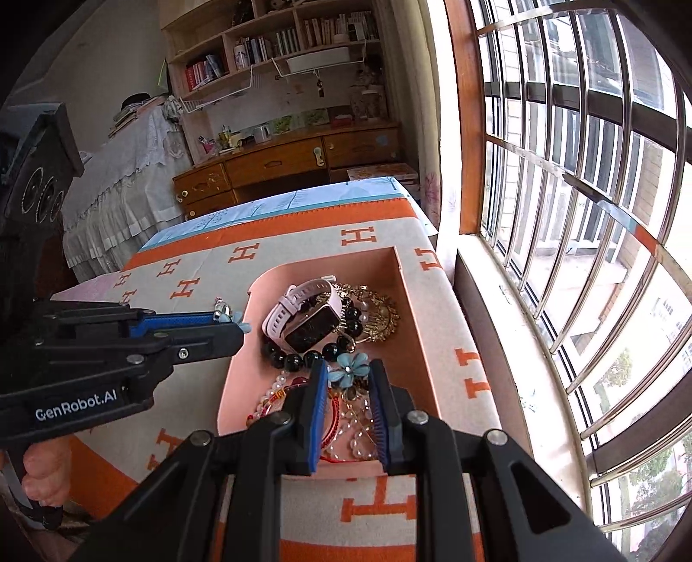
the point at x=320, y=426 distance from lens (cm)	8.2
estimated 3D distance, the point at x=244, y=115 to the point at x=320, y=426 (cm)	184.5
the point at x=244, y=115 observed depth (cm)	130.9
